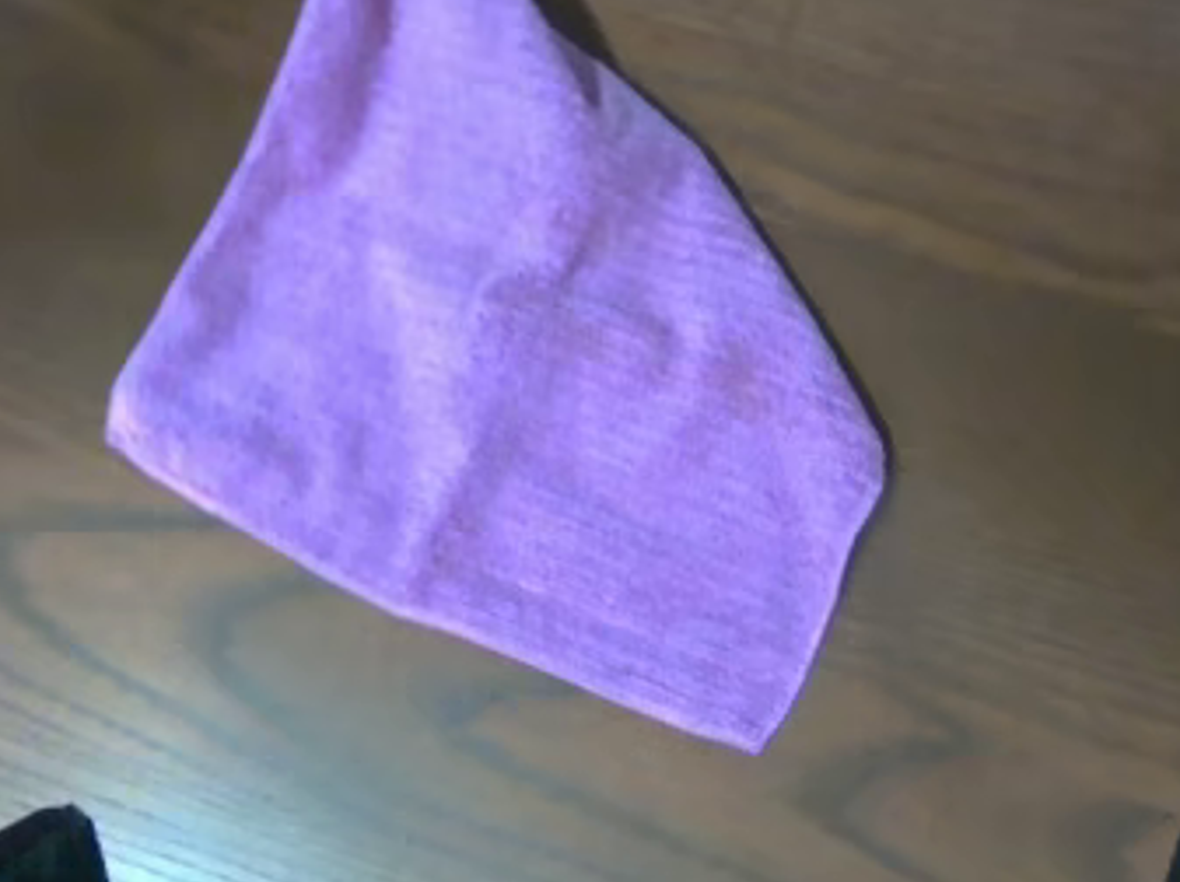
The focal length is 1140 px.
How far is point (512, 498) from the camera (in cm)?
42.9
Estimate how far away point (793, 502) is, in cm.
42.7
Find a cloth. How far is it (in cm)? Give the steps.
Pixel: (484, 383)
Opposite edges: (240, 164), (870, 426)
Size in pixels = sqrt((870 - 240)^2 + (426 - 164)^2) = 682 px
Real size: about 26.9 cm
Distance = focal length * real size / size in pixels = 1140 * 26.9 / 682 = 45.0 cm
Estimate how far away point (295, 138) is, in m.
0.453
